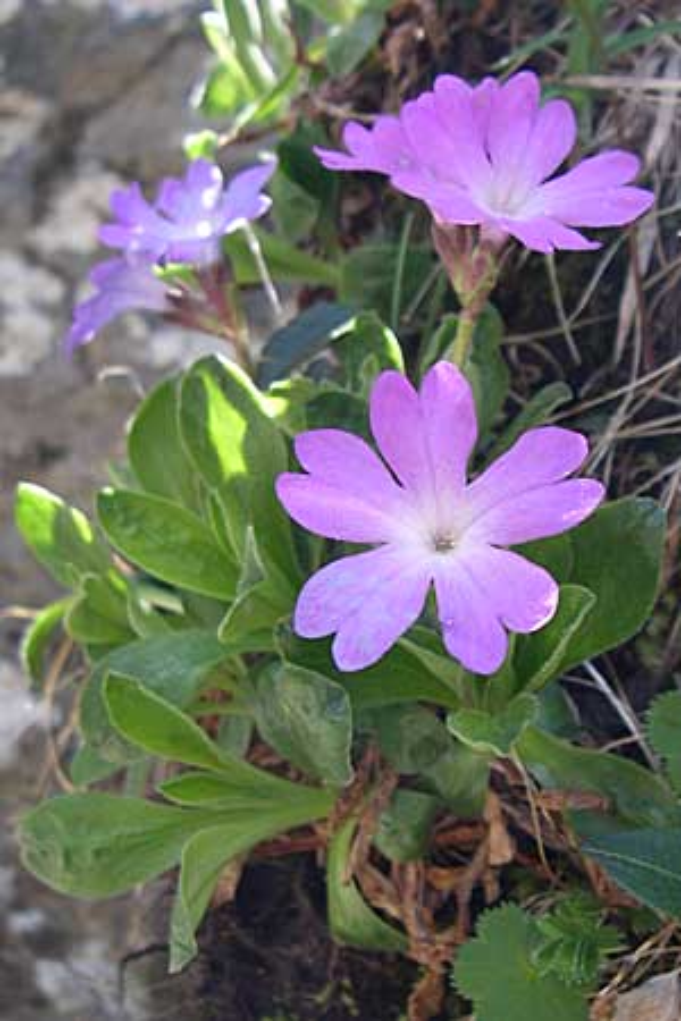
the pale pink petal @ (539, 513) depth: 18.7 cm
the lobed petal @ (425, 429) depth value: 19.3 cm
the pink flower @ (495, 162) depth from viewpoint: 20.9 cm
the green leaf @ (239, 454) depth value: 22.4 cm
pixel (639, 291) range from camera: 23.4 cm
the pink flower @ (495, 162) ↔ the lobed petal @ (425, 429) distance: 2.9 cm
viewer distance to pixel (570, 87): 24.3 cm
